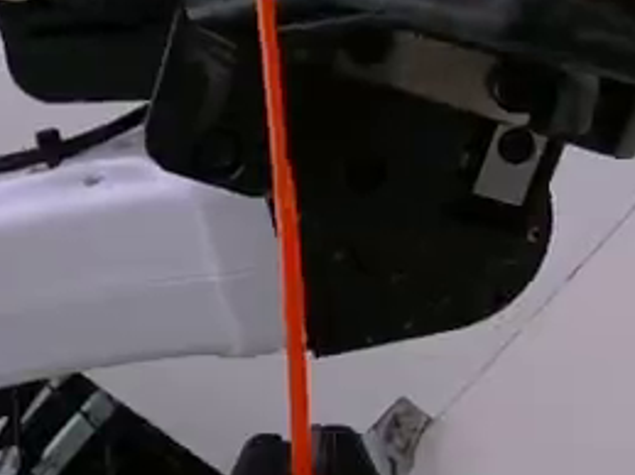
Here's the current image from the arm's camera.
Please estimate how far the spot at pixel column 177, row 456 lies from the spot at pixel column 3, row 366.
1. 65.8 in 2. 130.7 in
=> 1
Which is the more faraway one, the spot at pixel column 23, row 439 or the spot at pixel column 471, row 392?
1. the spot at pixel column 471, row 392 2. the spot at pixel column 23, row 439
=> 2
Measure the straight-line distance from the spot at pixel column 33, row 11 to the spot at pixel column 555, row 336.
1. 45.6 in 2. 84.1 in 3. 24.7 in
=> 3
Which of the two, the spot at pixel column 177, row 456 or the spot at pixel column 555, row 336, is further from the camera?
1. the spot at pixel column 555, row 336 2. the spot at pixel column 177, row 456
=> 2
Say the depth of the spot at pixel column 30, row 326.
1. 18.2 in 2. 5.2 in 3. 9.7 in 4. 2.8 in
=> 3
